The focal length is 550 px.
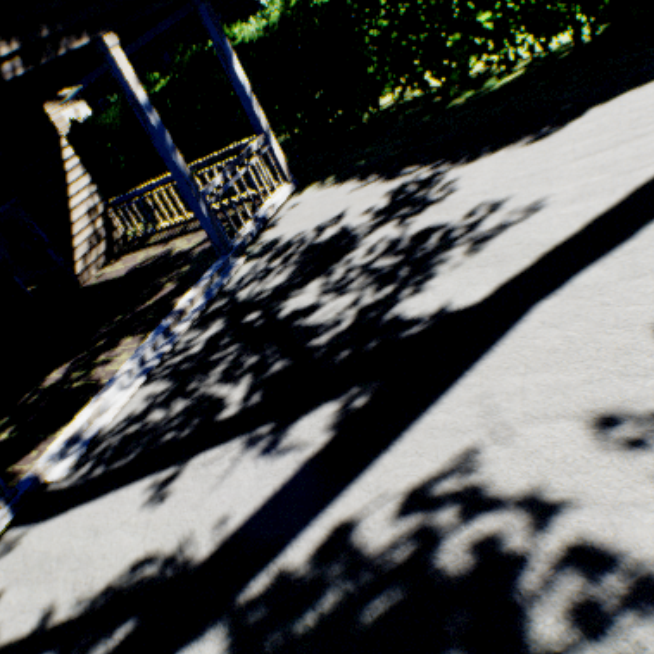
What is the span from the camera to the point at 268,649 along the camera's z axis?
123 inches

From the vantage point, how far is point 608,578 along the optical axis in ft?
9.28

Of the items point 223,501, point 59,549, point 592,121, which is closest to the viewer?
point 223,501

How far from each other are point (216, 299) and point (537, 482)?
551cm

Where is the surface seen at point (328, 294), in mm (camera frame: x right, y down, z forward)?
(-30, -365, 6557)

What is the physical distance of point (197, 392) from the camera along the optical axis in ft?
19.5

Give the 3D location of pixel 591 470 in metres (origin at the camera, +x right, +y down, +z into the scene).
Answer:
(1.46, 0.83, 3.36)

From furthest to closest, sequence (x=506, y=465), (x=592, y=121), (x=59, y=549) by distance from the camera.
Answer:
(x=592, y=121) > (x=59, y=549) > (x=506, y=465)

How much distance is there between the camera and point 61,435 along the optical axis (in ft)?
19.8

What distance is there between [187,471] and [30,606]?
66.7 inches

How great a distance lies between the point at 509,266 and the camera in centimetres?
546

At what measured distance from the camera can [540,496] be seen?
334 cm

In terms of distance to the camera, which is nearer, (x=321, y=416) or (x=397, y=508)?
(x=397, y=508)

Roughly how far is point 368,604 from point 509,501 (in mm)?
1022

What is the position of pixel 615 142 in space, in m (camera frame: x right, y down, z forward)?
(3.02, -1.96, 6.64)

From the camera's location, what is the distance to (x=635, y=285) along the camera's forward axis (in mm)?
4540

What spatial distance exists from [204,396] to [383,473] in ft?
8.44

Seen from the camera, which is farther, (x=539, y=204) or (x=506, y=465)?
(x=539, y=204)

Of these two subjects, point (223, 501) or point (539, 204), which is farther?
point (539, 204)

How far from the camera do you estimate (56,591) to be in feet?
13.8

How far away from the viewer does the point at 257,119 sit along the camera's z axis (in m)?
10.0

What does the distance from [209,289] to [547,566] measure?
6.18m

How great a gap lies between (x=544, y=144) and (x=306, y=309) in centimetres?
364
